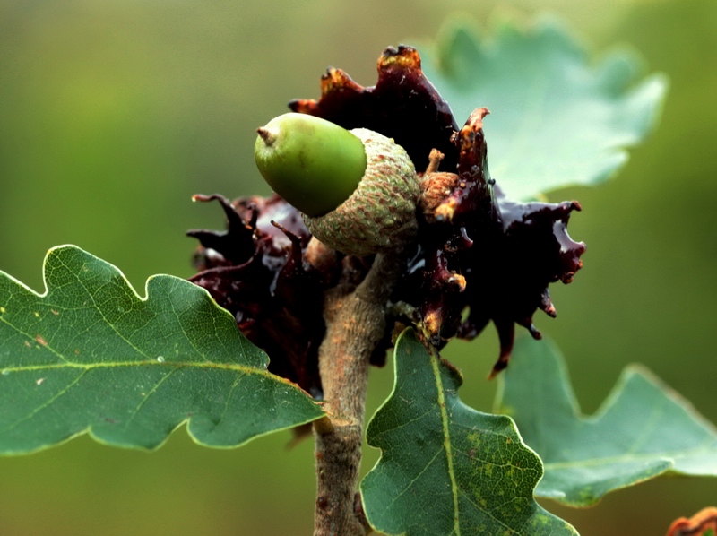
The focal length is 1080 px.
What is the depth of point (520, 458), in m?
0.142
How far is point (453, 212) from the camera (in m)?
0.137
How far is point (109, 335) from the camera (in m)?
0.141
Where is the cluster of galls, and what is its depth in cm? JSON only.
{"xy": [441, 251], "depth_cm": 14.2}
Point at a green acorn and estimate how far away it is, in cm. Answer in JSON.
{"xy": [341, 181], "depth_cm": 14.1}
